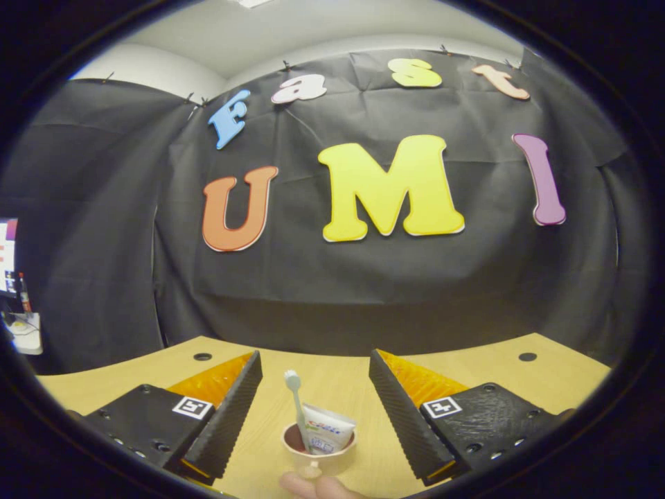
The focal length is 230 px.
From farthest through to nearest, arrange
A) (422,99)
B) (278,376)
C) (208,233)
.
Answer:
(208,233) > (422,99) > (278,376)

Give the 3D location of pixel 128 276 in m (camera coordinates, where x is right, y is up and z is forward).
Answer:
(-0.814, -0.118, 0.598)

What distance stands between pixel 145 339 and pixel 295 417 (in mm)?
810

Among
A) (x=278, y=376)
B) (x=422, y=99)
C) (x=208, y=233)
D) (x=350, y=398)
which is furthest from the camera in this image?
(x=208, y=233)

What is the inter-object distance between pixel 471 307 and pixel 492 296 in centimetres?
6.5

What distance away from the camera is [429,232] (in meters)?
0.489

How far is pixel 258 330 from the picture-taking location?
0.626m

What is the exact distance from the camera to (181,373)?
1.240 ft

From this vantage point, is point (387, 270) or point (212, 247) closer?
point (387, 270)

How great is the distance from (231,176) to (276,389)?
765 millimetres

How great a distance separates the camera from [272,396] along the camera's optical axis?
35.2 centimetres

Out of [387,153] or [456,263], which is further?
[387,153]

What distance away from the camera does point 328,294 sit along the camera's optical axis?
560 millimetres

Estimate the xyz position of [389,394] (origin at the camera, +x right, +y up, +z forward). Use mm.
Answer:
(33, -90, 95)

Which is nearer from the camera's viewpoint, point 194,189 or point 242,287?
point 242,287

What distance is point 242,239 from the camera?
0.648 metres

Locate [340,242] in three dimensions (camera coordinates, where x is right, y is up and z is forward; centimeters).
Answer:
(2.0, 2.1, 56.5)

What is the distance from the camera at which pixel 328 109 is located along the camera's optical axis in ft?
1.988

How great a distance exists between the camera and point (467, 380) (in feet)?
1.095

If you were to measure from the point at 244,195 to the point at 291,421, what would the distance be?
710 mm

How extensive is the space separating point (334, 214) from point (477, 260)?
386 mm

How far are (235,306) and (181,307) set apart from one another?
314 mm

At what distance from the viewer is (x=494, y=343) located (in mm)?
445
